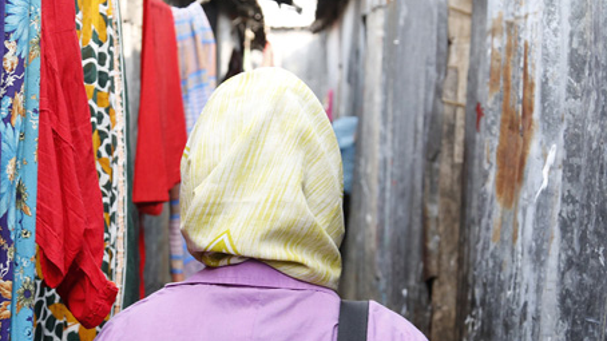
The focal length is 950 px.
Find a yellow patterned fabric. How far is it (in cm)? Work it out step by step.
Position in the image: (264, 178)
Edges: (245, 74), (282, 272)
Apparent span = sqrt((282 - 245)**2 + (272 - 74)**2) = 201 px
Real span ~ 25.7 cm
Depth = focal length * real span / apparent span = 950 * 25.7 / 201 = 121.5 cm
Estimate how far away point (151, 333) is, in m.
1.202
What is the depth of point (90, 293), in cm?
153.9
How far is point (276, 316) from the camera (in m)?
1.193
